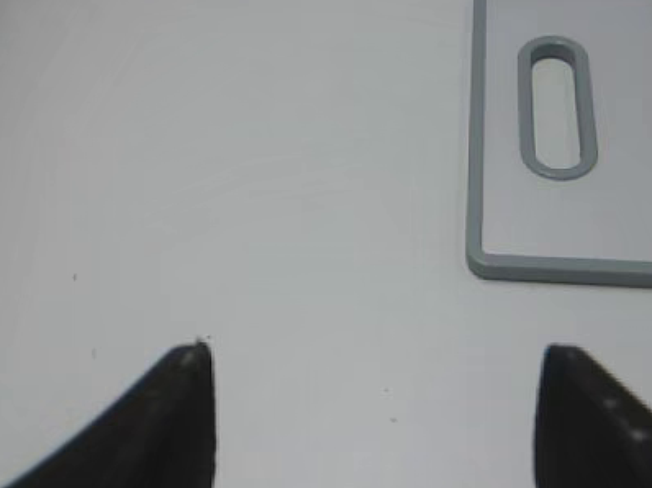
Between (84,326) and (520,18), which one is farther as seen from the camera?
(520,18)

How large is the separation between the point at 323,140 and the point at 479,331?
0.152 meters

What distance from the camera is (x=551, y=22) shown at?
492 mm

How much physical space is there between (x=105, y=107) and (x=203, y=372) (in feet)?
1.393

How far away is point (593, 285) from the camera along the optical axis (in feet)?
1.269

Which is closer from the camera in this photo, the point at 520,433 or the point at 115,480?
the point at 115,480

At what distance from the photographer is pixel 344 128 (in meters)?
0.469

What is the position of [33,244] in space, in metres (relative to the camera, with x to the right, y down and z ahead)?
(-0.160, 0.000, 0.449)

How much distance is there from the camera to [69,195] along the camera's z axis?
1.532 feet

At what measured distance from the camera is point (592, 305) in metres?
0.380

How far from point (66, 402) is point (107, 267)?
75mm

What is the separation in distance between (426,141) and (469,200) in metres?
0.053

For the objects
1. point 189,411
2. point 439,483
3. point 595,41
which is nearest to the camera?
point 189,411

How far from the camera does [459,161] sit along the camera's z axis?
442mm

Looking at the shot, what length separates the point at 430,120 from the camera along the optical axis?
1.519 ft

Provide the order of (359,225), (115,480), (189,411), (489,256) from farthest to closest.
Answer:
1. (359,225)
2. (489,256)
3. (189,411)
4. (115,480)

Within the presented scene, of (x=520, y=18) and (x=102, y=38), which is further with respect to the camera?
(x=102, y=38)

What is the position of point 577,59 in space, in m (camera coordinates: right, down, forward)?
(0.150, -0.110, 0.470)

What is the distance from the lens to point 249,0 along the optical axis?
0.551m

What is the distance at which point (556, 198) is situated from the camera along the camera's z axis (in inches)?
16.24

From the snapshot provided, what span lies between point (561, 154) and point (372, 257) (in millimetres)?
120

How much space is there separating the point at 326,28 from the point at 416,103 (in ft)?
0.309

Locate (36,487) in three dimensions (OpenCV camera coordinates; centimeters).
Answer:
(-2.9, 2.4, 8.3)
